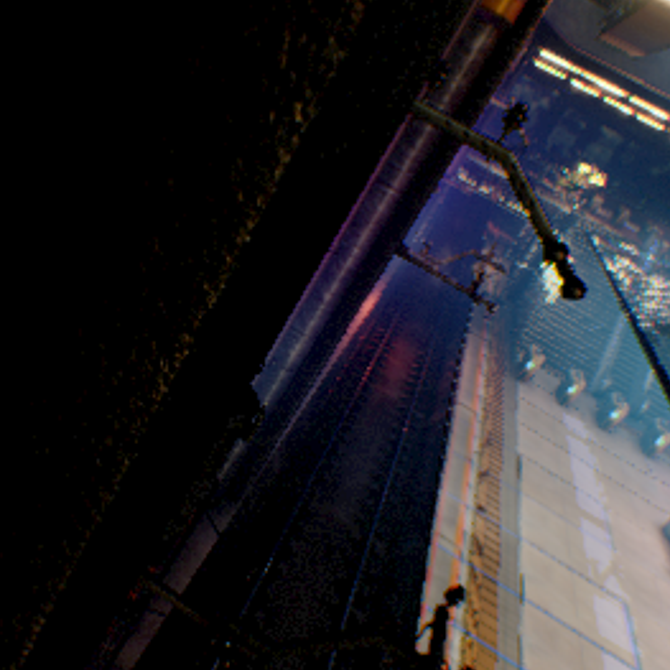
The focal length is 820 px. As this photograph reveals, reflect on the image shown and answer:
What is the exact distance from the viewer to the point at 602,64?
43116 millimetres

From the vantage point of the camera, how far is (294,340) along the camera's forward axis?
1585 centimetres

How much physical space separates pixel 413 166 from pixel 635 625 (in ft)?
49.7

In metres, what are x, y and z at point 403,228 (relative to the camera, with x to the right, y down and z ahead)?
(1.13, -1.97, 15.73)

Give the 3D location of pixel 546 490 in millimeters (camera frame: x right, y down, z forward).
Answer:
(6616, 5163, 28267)

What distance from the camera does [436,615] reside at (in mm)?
6838

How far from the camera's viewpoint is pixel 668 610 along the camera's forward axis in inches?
993

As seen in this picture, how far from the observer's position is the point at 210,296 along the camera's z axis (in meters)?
1.86

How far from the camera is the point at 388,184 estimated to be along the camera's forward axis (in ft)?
48.5

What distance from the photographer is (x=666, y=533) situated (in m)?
30.0

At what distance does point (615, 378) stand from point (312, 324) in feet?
103

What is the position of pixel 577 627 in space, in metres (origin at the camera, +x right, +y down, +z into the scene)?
(5.75, 7.31, 21.41)

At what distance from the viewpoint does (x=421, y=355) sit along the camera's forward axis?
37.8 meters

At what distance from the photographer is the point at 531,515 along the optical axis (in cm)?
2584
